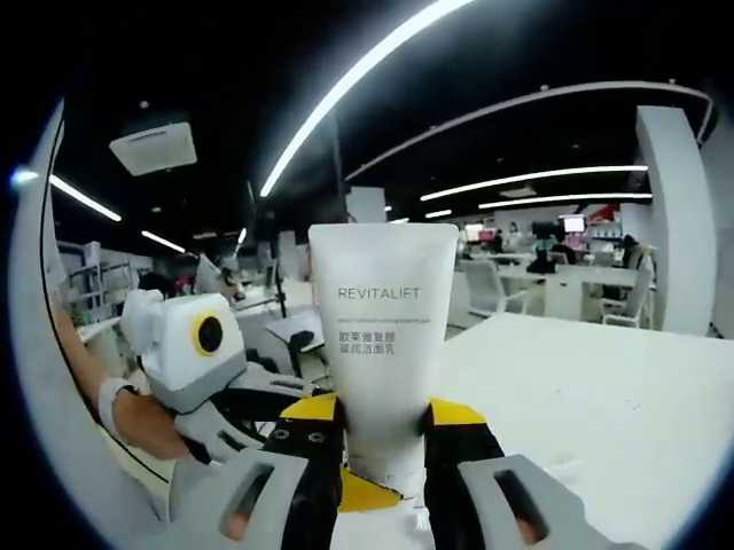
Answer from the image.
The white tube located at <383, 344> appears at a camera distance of 8.6cm.
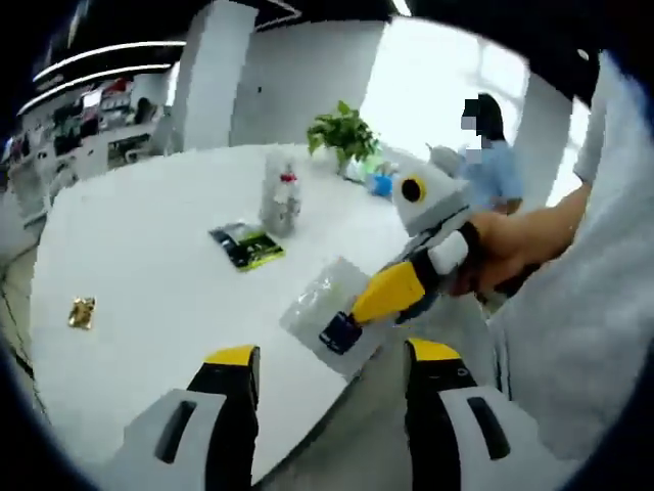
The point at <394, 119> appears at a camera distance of 202.5cm.
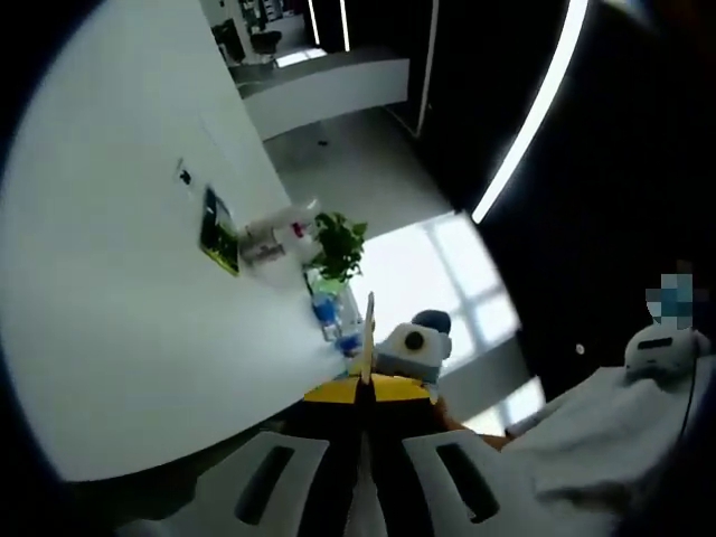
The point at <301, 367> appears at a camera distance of 54.8cm.
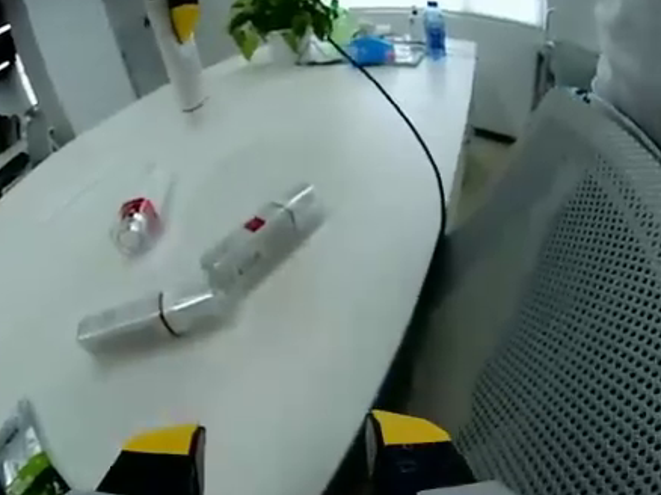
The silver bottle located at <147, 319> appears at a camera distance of 19.3cm.
